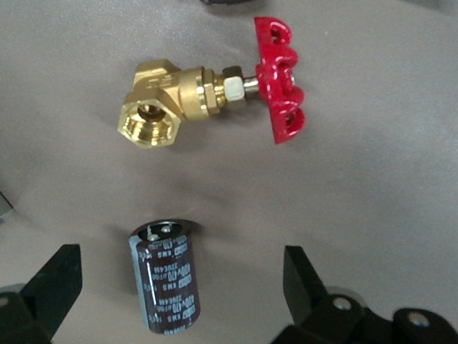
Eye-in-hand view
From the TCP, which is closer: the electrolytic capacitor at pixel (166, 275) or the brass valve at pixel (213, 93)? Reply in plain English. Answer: My pick is the electrolytic capacitor.
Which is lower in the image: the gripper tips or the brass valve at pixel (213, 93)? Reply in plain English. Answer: The gripper tips are lower in the image.
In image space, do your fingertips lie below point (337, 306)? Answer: No.
